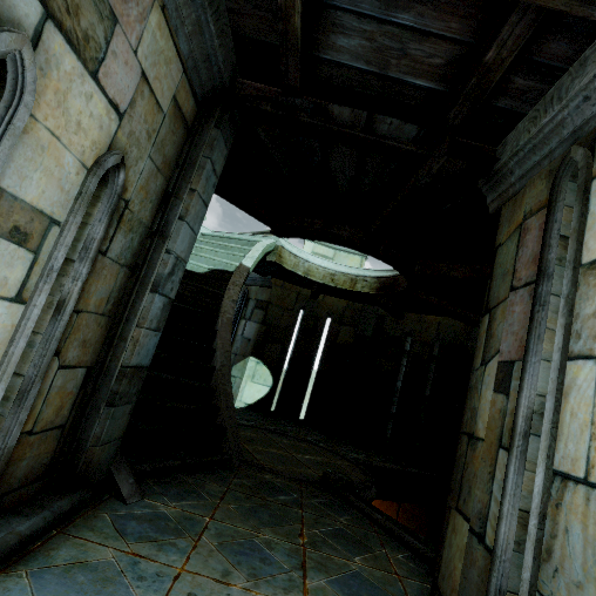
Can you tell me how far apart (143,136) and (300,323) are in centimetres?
970

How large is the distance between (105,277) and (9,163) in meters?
1.23

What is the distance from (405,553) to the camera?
4232 mm

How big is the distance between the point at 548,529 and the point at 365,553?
2.42 meters

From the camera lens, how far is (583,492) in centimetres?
190

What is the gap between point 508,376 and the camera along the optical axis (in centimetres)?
285

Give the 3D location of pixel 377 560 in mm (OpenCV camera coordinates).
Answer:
(809, 2648, 3863)

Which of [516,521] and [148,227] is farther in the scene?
[148,227]

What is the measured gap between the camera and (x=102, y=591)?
2.39 meters

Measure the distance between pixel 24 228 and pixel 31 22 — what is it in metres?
1.00

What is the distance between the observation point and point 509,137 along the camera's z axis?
11.9ft

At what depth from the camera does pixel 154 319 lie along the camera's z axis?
145 inches

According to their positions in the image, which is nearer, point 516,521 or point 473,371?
point 516,521

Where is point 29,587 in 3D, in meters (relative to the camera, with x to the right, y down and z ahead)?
(-1.54, 1.66, 2.27)

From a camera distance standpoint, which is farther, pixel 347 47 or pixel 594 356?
pixel 347 47

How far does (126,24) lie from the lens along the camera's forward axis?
2373 mm

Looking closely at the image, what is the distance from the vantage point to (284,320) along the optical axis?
12238 millimetres

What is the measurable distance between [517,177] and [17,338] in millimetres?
4189

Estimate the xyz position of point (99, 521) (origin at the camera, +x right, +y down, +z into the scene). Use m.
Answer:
(-1.60, 1.80, 3.15)

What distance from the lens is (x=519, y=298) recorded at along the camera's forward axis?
300 cm

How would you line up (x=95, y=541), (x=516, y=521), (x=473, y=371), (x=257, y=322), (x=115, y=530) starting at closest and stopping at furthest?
(x=516, y=521) → (x=95, y=541) → (x=115, y=530) → (x=473, y=371) → (x=257, y=322)

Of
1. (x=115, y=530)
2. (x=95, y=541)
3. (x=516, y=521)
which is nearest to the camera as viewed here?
(x=516, y=521)

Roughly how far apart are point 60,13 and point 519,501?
12.5 ft
